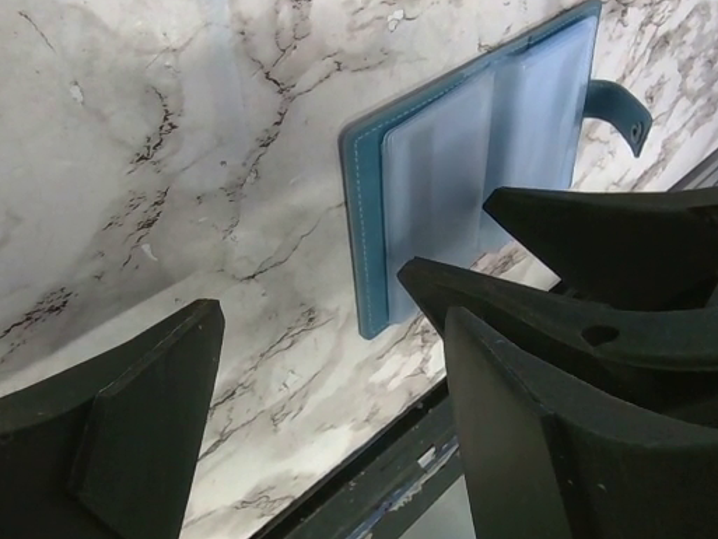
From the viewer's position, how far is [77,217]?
0.13 metres

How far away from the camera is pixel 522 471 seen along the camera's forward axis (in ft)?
0.28

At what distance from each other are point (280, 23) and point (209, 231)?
61 millimetres

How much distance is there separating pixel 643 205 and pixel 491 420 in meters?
0.14

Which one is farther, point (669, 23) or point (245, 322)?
point (669, 23)

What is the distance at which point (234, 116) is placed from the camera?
0.479 ft

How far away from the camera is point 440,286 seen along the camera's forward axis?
0.627 ft

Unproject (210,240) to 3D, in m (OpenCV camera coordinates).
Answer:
(-0.044, -0.009, 0.160)

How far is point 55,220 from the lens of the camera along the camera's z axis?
126 mm

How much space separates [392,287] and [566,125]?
0.404 feet

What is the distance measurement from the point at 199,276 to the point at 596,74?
0.24 metres

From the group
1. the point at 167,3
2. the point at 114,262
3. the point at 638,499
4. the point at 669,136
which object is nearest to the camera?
the point at 638,499

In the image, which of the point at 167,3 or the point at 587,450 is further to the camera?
the point at 167,3

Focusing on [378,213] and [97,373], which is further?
[378,213]

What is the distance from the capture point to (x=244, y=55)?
139mm

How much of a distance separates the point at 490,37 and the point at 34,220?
0.557 ft

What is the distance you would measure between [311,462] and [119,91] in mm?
201

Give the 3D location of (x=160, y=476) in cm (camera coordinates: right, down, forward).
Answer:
(-3.9, 4.1, 10.8)

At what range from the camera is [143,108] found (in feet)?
0.42

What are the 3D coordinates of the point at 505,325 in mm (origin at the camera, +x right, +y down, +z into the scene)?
(45, 17, 171)

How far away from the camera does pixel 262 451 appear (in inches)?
9.19

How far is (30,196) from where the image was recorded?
0.12 m

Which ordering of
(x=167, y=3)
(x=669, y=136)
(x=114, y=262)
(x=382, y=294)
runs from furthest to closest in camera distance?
1. (x=669, y=136)
2. (x=382, y=294)
3. (x=114, y=262)
4. (x=167, y=3)
